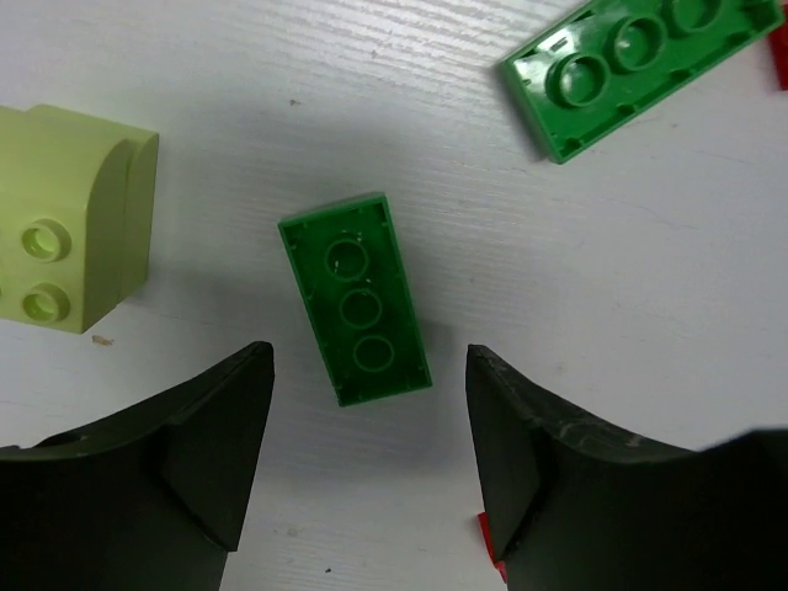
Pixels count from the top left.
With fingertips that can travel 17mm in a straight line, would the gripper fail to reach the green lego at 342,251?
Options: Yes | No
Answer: Yes
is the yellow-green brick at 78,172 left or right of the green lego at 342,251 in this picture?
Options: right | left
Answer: left
